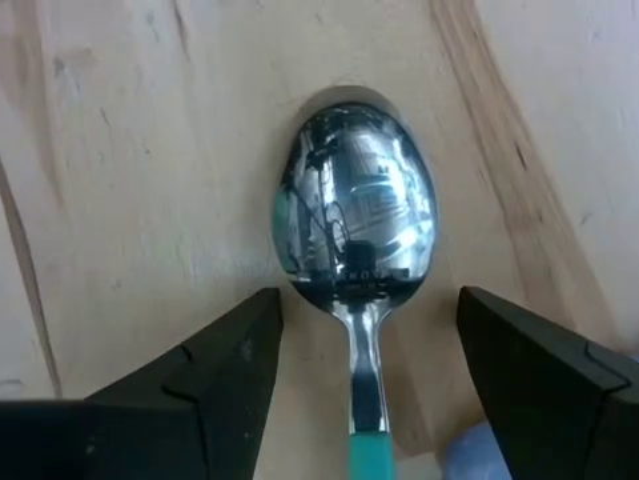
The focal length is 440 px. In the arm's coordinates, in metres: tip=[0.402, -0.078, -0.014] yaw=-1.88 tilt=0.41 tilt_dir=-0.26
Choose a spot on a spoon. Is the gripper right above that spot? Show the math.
Spoon: pixel (357, 234)
Going straight down, the gripper lands at: (379, 313)
Offset right in the picture ≈ -0.006 m
Offset up in the picture ≈ 0.019 m
Picture right, in the arm's axes = (cos(yaw), sin(yaw)) = (cos(-1.88), sin(-1.88)) = (-0.304, -0.953)
Picture up, in the arm's axes = (-sin(yaw), cos(yaw)) = (0.953, -0.304)
Move = offset right * picture right + offset up * picture up = -0.006 * (-0.304, -0.953) + 0.019 * (0.953, -0.304) = (0.020, 0.000) m
Goal = tip + move = (0.402, -0.078) + (0.020, 0.000) = (0.422, -0.078) m
Length of the move = sqrt(0.020^2 + 0.000^2) = 0.02000 m
Lined up (within 0.02 m)? 0.02000 >= 0.02, so no
